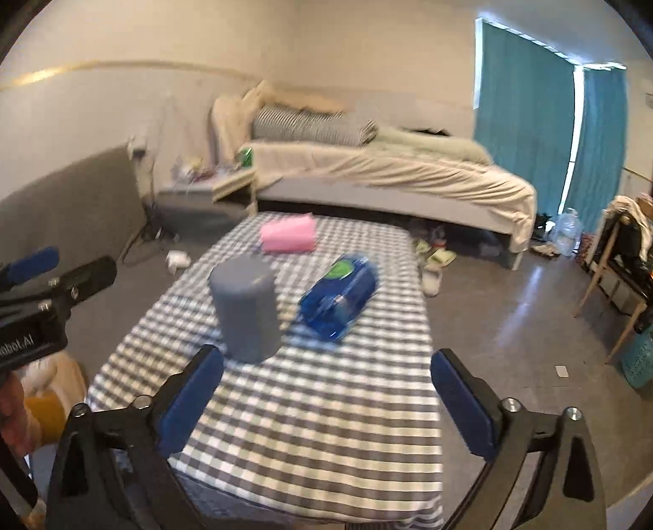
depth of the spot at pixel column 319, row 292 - 281 mm
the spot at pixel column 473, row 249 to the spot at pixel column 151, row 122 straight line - 2187 mm
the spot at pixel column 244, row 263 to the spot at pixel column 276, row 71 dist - 2671 mm
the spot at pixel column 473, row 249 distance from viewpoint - 1690 mm
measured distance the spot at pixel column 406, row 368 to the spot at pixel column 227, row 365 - 200 mm
